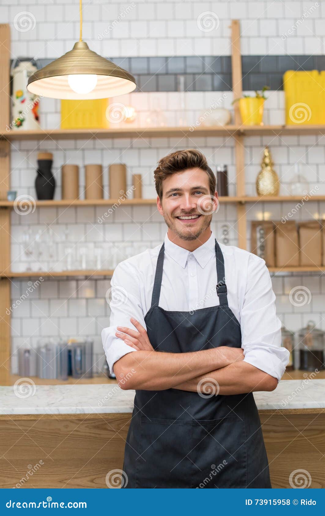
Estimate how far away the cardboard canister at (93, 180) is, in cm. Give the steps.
Opposite edges: (93, 164), (94, 200)
Real size ~ 26.6 cm
Apparent size = sqrt((94 - 93)**2 + (200 - 164)**2) = 36 px
Focal length ~ 500 px
Depth = focal length * real size / apparent size = 500 * 26.6 / 36 = 369.4 cm
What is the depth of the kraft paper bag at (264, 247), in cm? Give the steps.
Opposite edges: (268, 221), (269, 267)
Real size ~ 34.5 cm
Apparent size = sqrt((269 - 268)**2 + (267 - 221)**2) = 46 px
Depth = focal length * real size / apparent size = 500 * 34.5 / 46 = 375.0 cm
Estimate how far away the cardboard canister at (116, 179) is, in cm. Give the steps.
Opposite edges: (117, 163), (117, 200)
Real size ~ 26.9 cm
Apparent size = 200 - 163 = 37 px
Depth = focal length * real size / apparent size = 500 * 26.9 / 37 = 363.5 cm
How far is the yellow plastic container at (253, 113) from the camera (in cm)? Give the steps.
Opposite edges: (251, 96), (251, 126)
Real size ~ 21.7 cm
Apparent size = 126 - 96 = 30 px
Depth = focal length * real size / apparent size = 500 * 21.7 / 30 = 361.7 cm
